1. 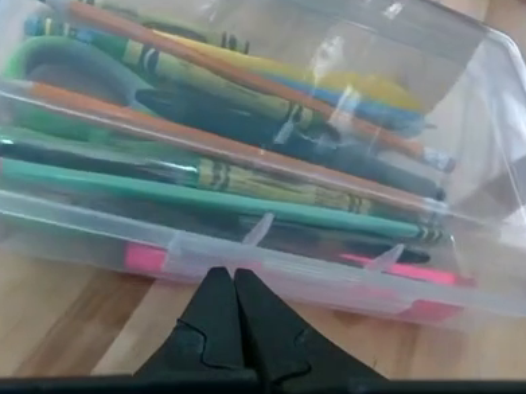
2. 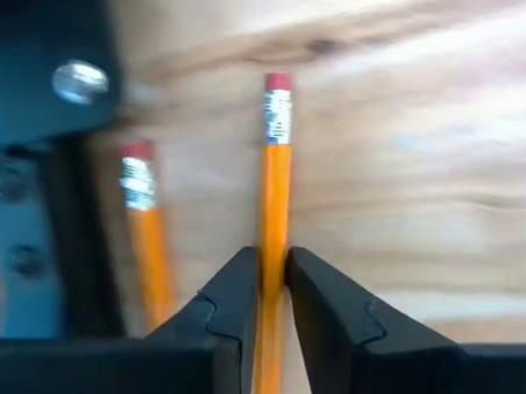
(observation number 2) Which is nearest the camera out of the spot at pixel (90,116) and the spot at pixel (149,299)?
The spot at pixel (90,116).
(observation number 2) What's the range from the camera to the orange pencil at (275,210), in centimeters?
11.3 centimetres.
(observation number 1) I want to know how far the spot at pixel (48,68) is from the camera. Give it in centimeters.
16.5 centimetres.
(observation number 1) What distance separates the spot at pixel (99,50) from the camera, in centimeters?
17.7 centimetres.
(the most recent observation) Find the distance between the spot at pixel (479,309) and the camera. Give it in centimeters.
12.2 centimetres.
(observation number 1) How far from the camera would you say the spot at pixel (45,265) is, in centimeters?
13.1 centimetres.
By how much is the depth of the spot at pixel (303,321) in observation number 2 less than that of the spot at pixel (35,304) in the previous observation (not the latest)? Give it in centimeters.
3.4 centimetres.
